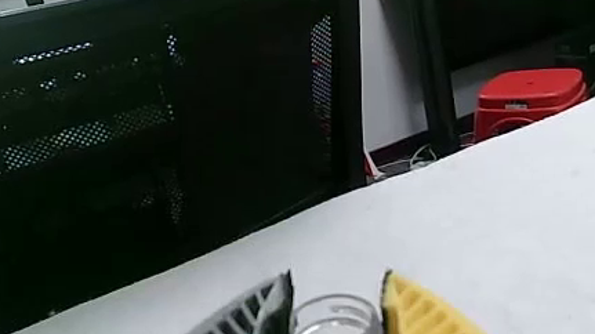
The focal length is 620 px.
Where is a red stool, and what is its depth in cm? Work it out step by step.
Position in the image: (518, 98)
Opposite edges: (477, 112), (581, 76)
Apparent size = √((581 - 477)² + (112 - 76)²) = 110 px
Actual size ≈ 30.8 cm
Depth = focal length · actual size / apparent size = 620 · 30.8 / 110 = 173.6 cm
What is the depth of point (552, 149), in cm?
50.0
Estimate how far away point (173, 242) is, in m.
0.58
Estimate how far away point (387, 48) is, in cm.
237.5
